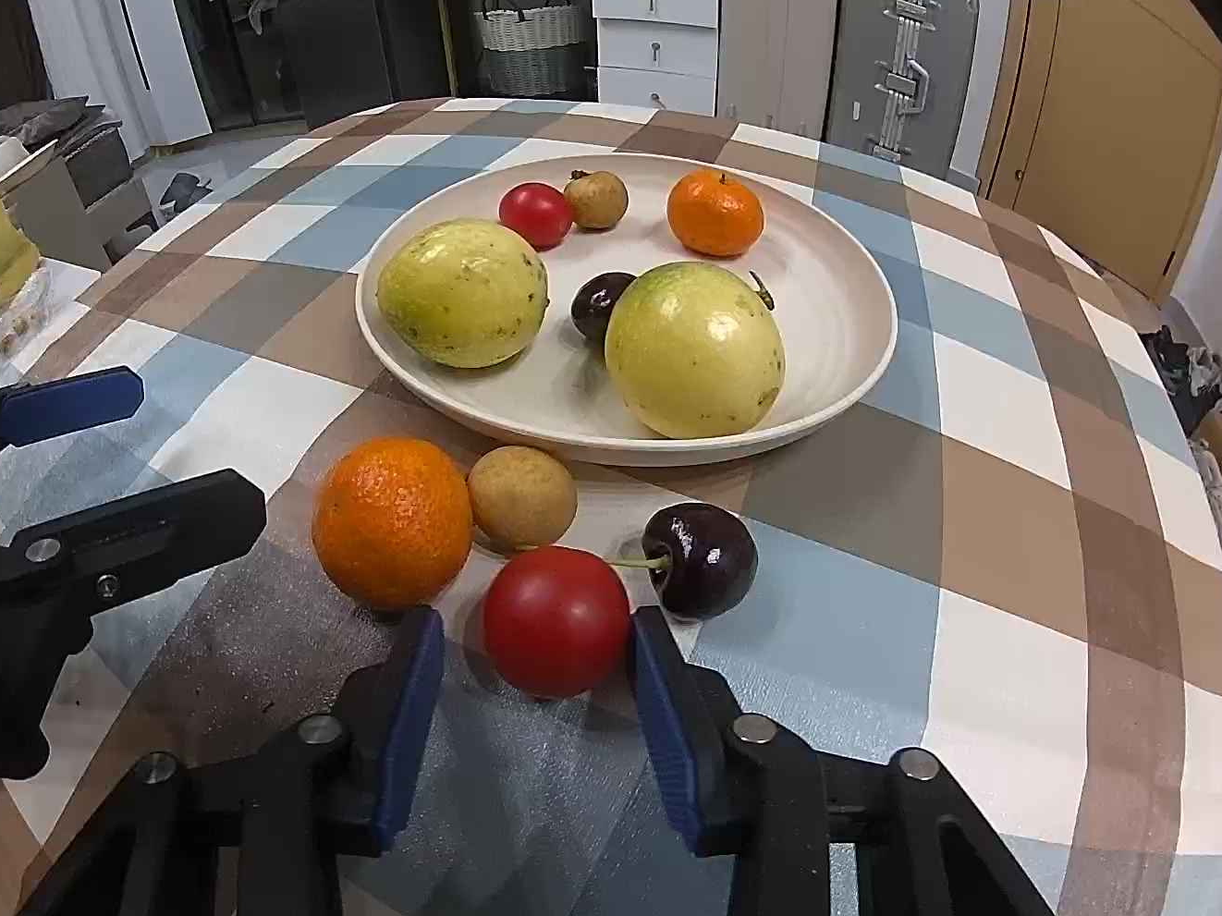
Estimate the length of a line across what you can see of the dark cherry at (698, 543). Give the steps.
Real size ≈ 2.9 cm
Endpoints: (687, 503), (718, 615)
Size in pixels = √((718 − 687)² + (615 − 503)²) = 116 px
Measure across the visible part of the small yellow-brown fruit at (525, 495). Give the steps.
Real size ≈ 2.7 cm
Endpoints: (472, 506), (574, 486)
Size in pixels = √((574 − 472)² + (506 − 486)²) = 104 px
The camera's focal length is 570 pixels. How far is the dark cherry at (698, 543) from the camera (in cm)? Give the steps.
Depth = focal length × real size / size in pixels = 570 × 2.9 / 116 = 14.2 cm
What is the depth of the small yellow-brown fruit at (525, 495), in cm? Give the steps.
Depth = focal length × real size / size in pixels = 570 × 2.7 / 104 = 14.8 cm
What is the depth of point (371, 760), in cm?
7.4
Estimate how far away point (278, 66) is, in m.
1.838
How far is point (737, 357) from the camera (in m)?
0.141
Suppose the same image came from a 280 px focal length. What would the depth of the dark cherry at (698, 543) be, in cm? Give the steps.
Depth = focal length × real size / size in pixels = 280 × 2.9 / 116 = 7.0 cm
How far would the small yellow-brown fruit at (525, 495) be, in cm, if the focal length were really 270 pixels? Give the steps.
Depth = focal length × real size / size in pixels = 270 × 2.7 / 104 = 7.0 cm
